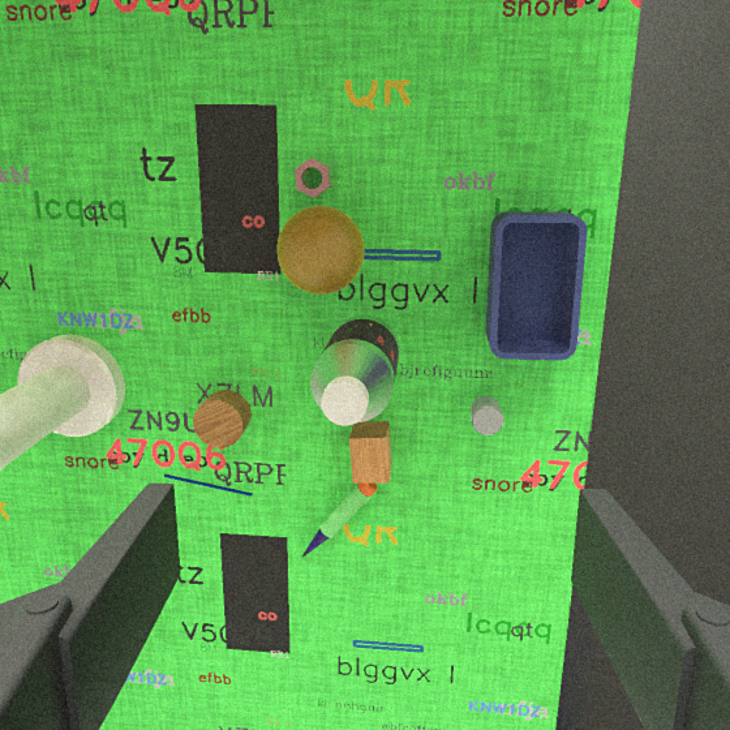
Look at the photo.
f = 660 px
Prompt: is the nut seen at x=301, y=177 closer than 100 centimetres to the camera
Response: yes

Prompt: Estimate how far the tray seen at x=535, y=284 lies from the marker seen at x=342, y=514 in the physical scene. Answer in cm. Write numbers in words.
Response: twenty-six centimetres

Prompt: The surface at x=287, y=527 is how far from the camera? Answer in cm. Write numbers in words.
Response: sixty-two centimetres

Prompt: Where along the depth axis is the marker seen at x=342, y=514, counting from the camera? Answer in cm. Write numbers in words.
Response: fifty-nine centimetres

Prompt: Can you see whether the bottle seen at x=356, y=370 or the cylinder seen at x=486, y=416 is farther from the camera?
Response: the cylinder

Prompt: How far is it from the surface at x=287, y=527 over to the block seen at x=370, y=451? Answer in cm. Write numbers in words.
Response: thirteen centimetres

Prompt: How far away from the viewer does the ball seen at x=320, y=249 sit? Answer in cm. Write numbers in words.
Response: forty-seven centimetres

